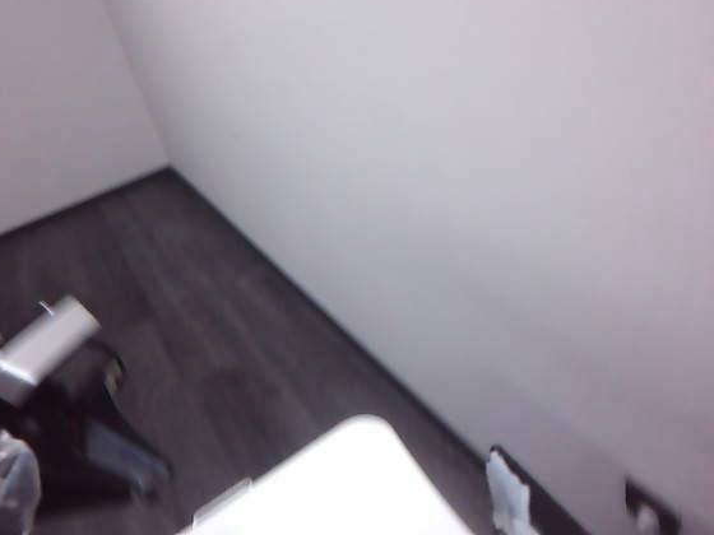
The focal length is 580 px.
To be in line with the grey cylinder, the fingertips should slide 15 cm to the left.
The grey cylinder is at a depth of 33 cm.
